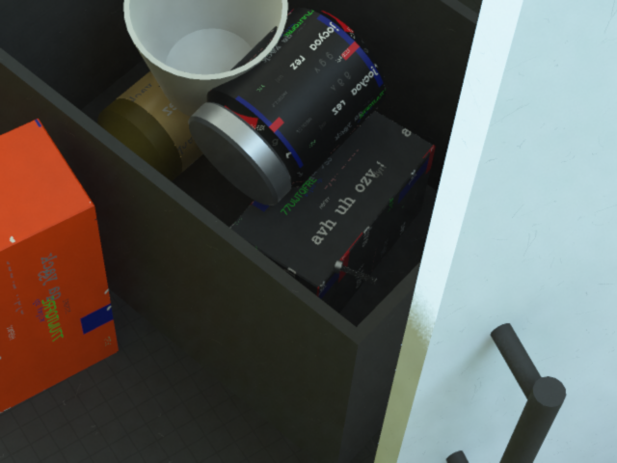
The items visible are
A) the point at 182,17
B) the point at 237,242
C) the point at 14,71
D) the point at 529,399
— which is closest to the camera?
the point at 529,399

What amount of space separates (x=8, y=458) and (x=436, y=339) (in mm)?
405

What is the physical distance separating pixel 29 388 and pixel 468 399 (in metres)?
0.36

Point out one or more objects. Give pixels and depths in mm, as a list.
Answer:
- box (345, 210): 780 mm
- cup (201, 41): 832 mm

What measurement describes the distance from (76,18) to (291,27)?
0.509 feet

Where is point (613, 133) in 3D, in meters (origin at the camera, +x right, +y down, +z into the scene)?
(0.084, -0.027, 0.372)

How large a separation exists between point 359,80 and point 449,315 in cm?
33.5

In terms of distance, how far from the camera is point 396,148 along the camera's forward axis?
31.68 inches

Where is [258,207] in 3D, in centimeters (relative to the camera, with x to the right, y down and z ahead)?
(-2.9, -1.4, 77.8)

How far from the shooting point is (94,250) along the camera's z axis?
0.70 m

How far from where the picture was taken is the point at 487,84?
331mm

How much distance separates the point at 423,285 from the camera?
427 mm

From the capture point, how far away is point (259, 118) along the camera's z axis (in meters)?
0.73

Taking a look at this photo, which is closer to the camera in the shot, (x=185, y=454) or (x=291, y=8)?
(x=185, y=454)

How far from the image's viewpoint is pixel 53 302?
2.366 feet

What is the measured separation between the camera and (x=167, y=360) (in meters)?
0.81

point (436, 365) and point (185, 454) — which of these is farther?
point (185, 454)

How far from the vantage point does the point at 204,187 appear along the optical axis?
2.857 feet
